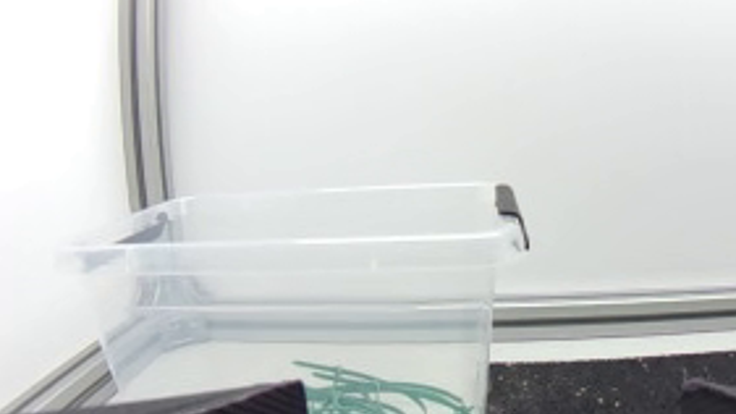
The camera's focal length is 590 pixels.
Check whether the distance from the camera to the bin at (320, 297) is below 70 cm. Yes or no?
Yes.

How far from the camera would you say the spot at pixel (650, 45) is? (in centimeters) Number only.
55

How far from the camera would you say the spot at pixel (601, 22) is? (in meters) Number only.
0.55

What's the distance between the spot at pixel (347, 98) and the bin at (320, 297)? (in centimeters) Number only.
36

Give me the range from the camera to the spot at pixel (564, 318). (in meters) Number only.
0.57

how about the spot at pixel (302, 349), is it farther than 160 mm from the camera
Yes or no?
Yes.

